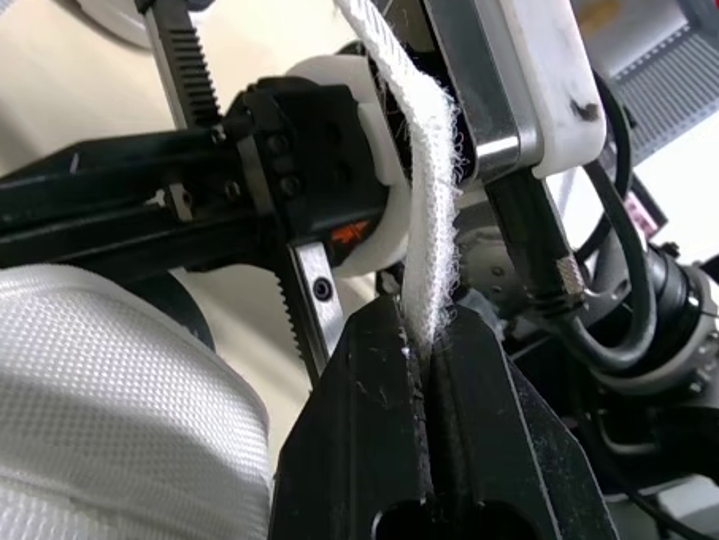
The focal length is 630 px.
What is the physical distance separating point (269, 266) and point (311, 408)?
82 millimetres

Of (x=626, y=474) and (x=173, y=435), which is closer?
(x=173, y=435)

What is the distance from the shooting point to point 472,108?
0.359ft

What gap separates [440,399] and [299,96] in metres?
0.095

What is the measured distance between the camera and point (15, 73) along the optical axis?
0.663 feet

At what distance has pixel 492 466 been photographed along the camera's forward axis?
0.060 metres

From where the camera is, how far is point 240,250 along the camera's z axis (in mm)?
144

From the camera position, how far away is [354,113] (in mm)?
150

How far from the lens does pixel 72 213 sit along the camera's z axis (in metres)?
0.117

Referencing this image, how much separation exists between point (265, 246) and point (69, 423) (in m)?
0.069

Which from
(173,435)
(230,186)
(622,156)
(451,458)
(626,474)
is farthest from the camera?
(626,474)

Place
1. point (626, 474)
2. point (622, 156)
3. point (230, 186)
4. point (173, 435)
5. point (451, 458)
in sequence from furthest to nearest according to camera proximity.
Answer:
point (626, 474) → point (622, 156) → point (230, 186) → point (173, 435) → point (451, 458)

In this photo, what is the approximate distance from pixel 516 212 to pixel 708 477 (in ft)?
0.708

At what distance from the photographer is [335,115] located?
0.147 meters

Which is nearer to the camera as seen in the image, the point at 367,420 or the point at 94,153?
the point at 367,420

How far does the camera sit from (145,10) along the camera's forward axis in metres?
0.159

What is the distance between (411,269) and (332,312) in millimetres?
71

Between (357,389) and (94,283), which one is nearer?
(357,389)

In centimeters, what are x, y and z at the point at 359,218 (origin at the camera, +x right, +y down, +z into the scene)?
(0.0, -1.2, 14.7)

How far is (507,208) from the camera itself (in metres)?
0.128

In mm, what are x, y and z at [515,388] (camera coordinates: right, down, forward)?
(17, 13, 70)

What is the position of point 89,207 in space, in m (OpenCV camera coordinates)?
(-0.052, -0.012, 0.120)

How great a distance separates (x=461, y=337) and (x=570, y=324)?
6.9 cm
